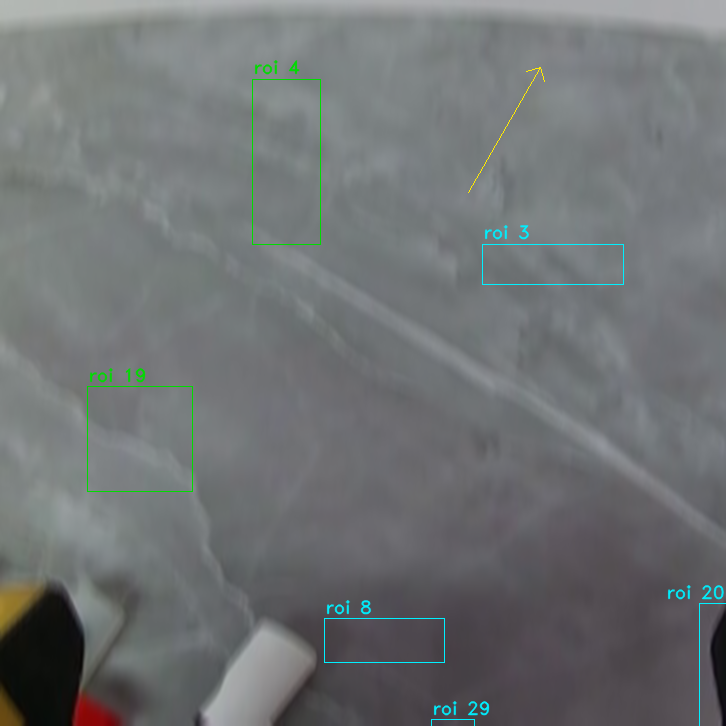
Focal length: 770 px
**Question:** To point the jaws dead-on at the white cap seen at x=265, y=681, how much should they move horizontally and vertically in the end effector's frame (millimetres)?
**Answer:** 33 to the left, 77 down

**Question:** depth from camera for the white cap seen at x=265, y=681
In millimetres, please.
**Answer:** 160

